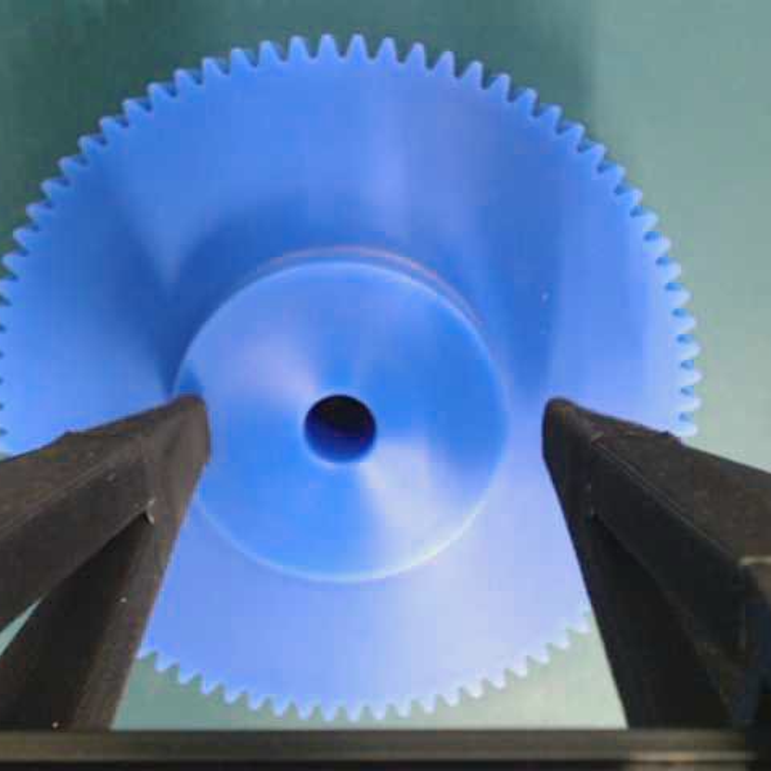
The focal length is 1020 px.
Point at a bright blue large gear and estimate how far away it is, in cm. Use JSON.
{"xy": [339, 386], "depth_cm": 15.9}
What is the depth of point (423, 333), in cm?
15.6
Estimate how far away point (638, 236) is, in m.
0.165
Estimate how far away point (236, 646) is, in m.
0.187
